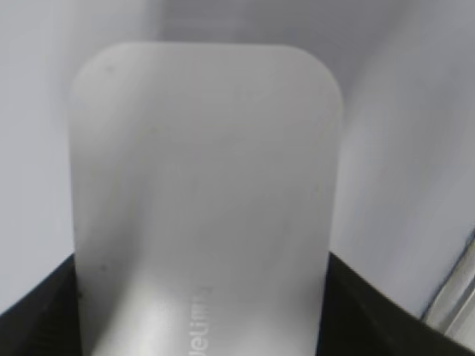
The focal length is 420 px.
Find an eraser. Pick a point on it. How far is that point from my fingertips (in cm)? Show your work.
Where the fingertips would meet: pixel (199, 277), depth ≈ 12.1 cm
Eraser: pixel (201, 214), depth ≈ 9.5 cm
Forward = object depth - fingertip depth = 9.5 - 12.1 = -2.6 cm
Right of the fingertips ≈ 0.1 cm
Down from the fingertips ≈ -2.0 cm
Distance = sqrt(forward^2 + right^2 + down^2) = sqrt((-2.6)^2 + 0.1^2 + (-2.0)^2) = 3.3 cm
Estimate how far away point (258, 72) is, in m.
0.089
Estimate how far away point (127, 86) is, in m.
0.090
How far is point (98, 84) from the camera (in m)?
0.090
